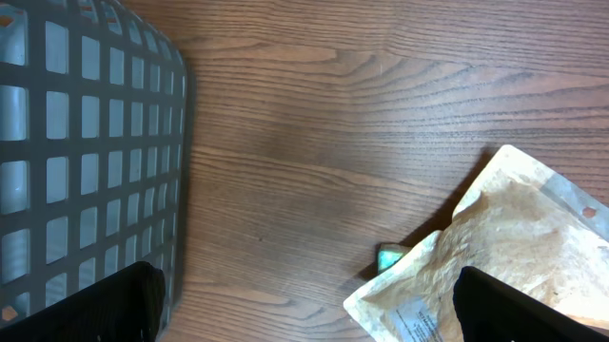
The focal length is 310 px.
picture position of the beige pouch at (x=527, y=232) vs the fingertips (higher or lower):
Higher
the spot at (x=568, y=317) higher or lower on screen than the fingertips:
Lower
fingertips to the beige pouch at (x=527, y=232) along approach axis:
12 cm
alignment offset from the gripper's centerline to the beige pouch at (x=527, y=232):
Right: 17 cm, down: 7 cm
